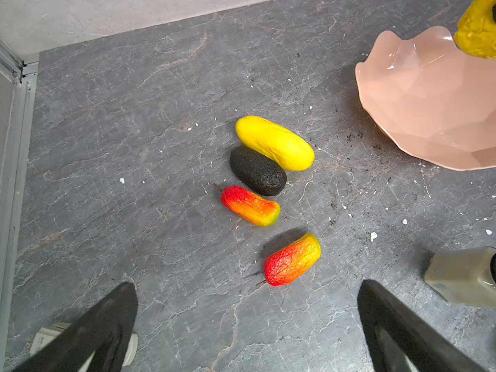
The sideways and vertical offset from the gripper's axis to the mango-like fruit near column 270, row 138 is 35mm right and 25mm down.
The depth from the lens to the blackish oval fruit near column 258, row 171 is 317mm.
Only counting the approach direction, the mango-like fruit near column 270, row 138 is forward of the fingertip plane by 250mm.
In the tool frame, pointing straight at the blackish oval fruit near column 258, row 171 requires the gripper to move down.
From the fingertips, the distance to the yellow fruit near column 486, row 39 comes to 309mm.
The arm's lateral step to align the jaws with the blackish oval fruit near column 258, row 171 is 18mm right.
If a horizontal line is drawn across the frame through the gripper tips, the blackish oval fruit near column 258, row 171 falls above it.
